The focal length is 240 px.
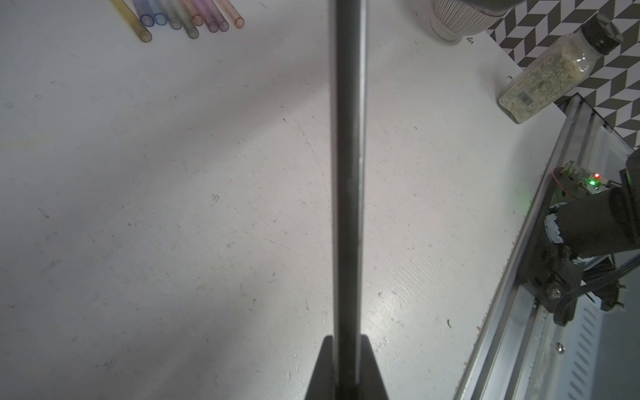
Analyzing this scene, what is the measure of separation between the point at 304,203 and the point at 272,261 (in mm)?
54

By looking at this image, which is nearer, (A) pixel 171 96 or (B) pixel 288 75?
(A) pixel 171 96

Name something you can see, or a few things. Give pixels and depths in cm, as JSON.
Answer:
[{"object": "spice jar", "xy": [548, 74], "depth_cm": 29.7}]

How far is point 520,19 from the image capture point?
435mm

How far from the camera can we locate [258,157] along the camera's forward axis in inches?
8.58

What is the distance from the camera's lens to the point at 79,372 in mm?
141

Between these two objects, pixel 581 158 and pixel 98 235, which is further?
pixel 581 158

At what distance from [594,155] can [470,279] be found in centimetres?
36.3

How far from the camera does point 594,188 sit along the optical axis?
1.001ft

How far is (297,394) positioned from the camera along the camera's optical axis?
16.1 cm

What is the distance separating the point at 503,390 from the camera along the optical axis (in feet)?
0.66

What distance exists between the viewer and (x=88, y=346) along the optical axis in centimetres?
14.6

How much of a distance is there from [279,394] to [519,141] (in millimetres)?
414

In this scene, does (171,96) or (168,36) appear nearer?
(171,96)

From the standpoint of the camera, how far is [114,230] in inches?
6.74

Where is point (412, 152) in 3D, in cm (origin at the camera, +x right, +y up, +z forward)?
(10.6, 5.0, 27.0)

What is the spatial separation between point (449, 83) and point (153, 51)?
0.35 metres

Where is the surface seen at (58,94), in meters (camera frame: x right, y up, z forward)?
(-0.194, 0.073, 0.195)
